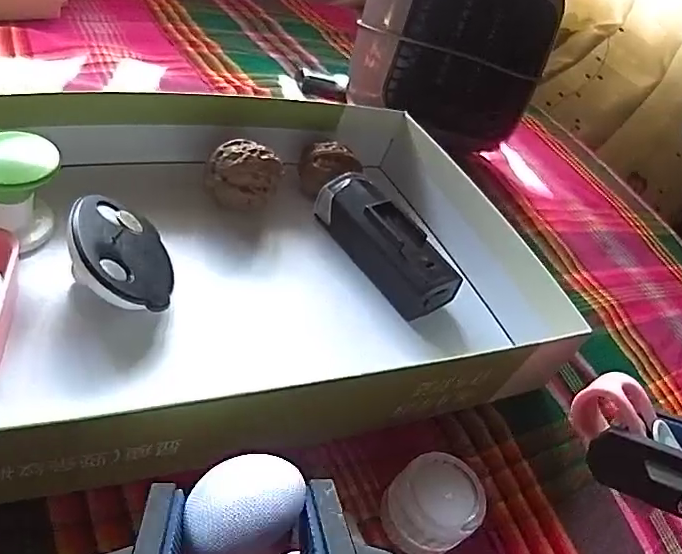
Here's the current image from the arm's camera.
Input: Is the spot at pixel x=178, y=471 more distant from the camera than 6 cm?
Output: yes
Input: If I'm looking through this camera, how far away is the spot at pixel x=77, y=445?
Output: 12.4 cm
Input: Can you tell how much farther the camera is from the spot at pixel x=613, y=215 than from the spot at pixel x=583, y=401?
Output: 24.3 cm
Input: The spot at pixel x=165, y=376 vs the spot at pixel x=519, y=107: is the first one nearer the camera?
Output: yes
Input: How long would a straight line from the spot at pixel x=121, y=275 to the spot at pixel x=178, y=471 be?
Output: 6.3 cm
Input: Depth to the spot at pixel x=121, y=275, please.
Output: 17.9 cm
